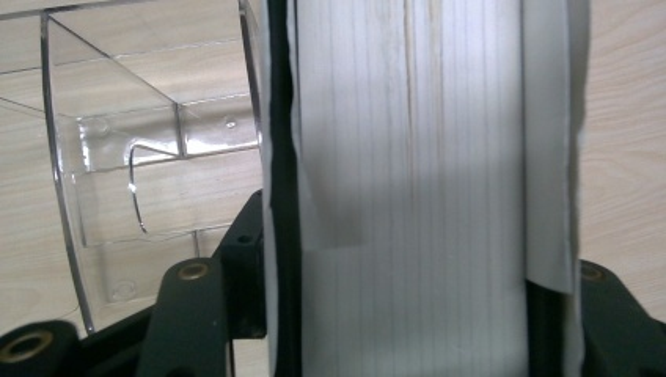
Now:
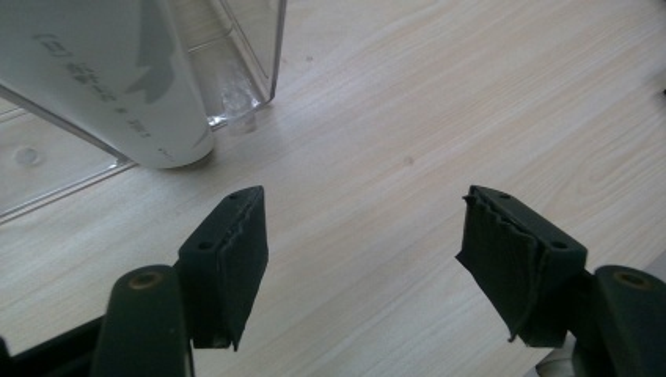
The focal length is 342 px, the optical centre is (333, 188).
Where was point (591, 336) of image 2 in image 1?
on the gripper
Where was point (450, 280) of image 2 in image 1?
out of view
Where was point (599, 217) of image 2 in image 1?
out of view
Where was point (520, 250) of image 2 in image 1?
on the gripper
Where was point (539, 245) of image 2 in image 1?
on the gripper
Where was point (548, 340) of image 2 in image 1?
on the gripper
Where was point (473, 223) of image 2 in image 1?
on the gripper
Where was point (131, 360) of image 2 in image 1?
on the gripper
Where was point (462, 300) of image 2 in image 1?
out of view
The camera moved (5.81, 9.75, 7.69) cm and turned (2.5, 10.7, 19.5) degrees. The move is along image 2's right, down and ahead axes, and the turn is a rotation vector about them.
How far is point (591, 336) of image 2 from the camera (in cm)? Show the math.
In image 1: it moves with the camera, so can't triangulate
Depth ≈ 6.3 cm
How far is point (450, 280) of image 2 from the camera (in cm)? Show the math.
In image 1: out of view, so can't triangulate
Depth ≈ 20.6 cm
